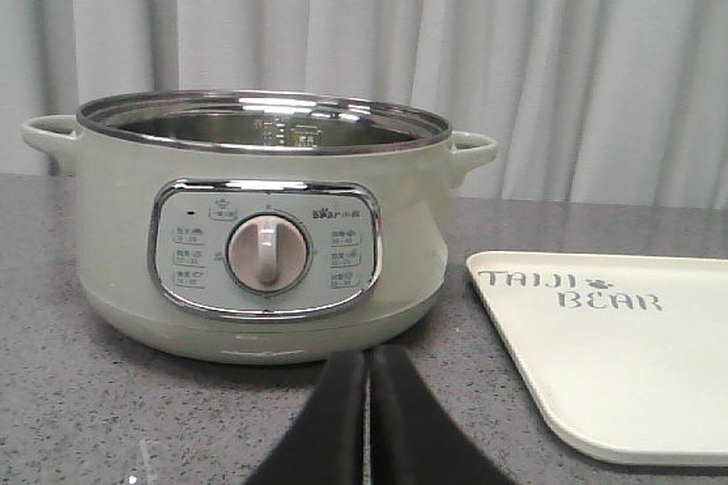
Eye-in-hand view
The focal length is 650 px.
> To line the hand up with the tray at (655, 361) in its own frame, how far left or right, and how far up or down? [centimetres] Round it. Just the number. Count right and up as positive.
[19, -15]
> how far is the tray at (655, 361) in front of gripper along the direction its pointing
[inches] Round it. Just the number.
10
